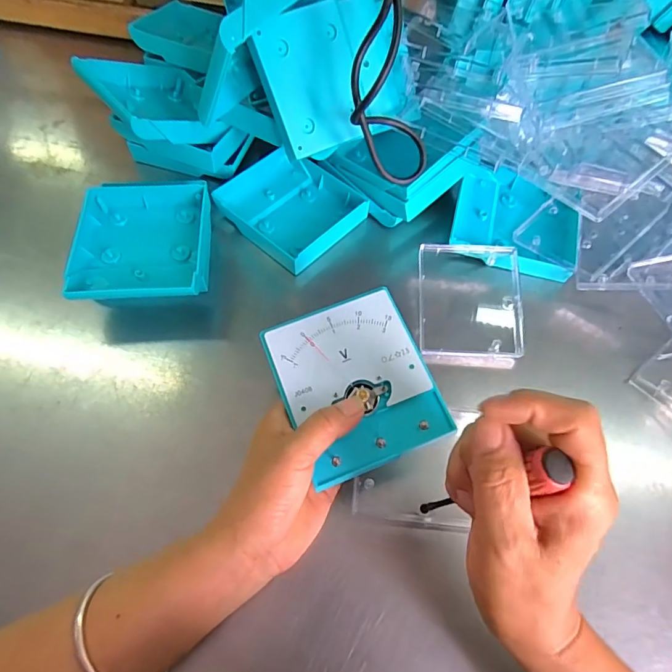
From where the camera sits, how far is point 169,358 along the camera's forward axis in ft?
1.204

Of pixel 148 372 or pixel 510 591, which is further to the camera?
pixel 148 372

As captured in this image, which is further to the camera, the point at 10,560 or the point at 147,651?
the point at 10,560

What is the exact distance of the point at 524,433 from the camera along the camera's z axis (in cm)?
21.1

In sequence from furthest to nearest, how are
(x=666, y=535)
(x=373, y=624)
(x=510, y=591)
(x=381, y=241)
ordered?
(x=381, y=241) → (x=666, y=535) → (x=373, y=624) → (x=510, y=591)

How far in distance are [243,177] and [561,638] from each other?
428 mm

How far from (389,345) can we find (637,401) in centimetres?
22.0

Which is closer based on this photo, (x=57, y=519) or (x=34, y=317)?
(x=57, y=519)

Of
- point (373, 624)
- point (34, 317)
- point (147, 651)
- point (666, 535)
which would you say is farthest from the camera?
point (34, 317)

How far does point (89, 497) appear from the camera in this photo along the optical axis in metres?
0.321

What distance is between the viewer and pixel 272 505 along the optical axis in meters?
0.257

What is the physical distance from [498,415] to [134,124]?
367 mm

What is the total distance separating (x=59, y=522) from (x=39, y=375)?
113 mm

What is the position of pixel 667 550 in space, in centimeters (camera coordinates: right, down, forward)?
(23.2, 15.0, 31.5)

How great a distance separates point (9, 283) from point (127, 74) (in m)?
0.231

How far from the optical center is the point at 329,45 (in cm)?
36.0

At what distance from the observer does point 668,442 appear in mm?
349

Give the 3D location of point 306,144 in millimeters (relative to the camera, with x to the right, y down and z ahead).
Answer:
(-25, -159, 374)

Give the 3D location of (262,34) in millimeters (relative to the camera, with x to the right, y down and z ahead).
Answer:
(-55, -229, 342)

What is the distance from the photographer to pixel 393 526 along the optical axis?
12.50 inches

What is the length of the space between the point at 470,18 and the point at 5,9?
0.571 meters

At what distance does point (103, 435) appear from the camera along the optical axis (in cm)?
33.5

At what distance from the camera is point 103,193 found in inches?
15.89
